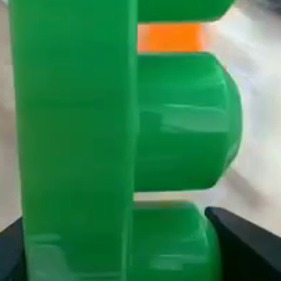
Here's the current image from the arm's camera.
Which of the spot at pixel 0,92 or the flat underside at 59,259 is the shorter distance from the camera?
flat underside at 59,259

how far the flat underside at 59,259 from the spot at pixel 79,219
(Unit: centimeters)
0.8

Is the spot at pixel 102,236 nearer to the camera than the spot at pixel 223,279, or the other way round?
spot at pixel 102,236

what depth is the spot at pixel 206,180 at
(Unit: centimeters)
8.2

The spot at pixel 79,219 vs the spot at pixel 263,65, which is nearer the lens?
spot at pixel 79,219

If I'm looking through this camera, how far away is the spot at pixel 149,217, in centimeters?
8.9

